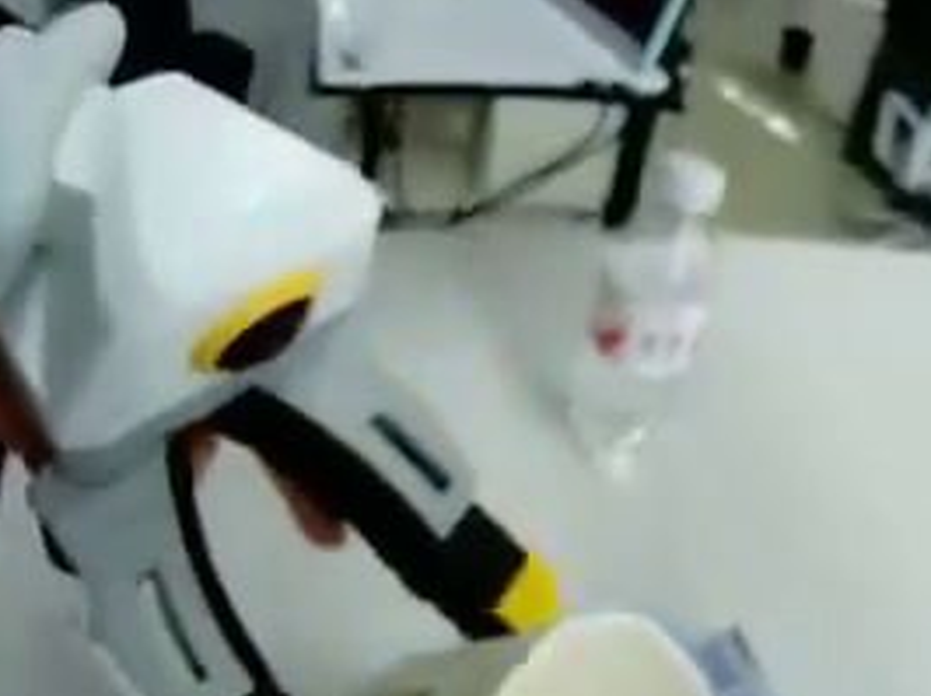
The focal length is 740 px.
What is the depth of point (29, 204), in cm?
9.6
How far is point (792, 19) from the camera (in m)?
3.646
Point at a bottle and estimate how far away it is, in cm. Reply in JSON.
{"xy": [652, 299], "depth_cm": 35.6}
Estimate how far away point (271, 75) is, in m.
1.553
